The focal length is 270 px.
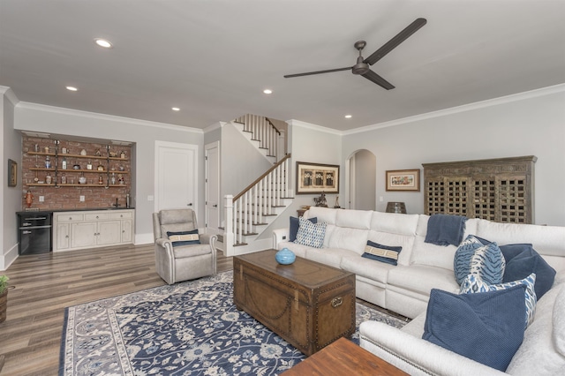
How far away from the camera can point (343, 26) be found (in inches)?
99.7

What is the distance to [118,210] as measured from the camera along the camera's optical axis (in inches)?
232

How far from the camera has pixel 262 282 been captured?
8.37ft

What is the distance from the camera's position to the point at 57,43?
9.35ft

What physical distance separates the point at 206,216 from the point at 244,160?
1.74m

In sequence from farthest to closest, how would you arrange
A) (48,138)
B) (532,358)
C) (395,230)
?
(48,138), (395,230), (532,358)

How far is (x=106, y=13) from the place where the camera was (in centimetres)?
236

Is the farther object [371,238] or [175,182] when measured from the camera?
[175,182]

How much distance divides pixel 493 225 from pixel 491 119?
2.89 meters

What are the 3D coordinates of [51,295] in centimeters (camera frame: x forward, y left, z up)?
(326, 280, -130)

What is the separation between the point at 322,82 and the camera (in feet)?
12.6

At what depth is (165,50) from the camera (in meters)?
2.98

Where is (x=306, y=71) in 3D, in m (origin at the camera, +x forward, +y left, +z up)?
(3.50, -0.32, 1.52)

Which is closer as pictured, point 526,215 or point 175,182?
point 526,215

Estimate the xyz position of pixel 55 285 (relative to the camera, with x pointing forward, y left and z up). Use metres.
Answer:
(3.57, 3.02, -1.30)

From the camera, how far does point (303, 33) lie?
8.64 feet

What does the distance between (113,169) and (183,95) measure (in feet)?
10.7

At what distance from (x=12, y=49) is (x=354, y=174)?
7.40m

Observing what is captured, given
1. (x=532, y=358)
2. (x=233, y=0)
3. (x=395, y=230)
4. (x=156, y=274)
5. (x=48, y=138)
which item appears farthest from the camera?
(x=48, y=138)

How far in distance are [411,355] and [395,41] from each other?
7.17 ft

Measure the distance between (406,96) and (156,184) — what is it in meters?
5.51

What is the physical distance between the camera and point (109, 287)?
353 centimetres

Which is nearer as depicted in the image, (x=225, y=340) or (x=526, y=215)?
(x=225, y=340)
